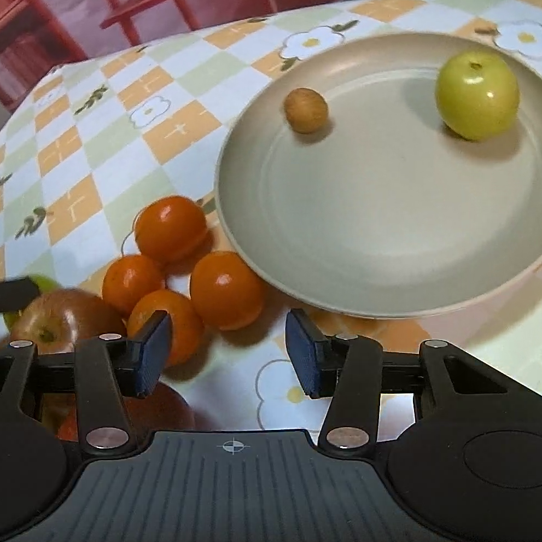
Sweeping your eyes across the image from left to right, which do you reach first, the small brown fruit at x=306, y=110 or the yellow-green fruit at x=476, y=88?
The small brown fruit
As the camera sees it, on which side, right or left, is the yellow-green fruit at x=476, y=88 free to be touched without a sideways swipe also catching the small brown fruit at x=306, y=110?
Right
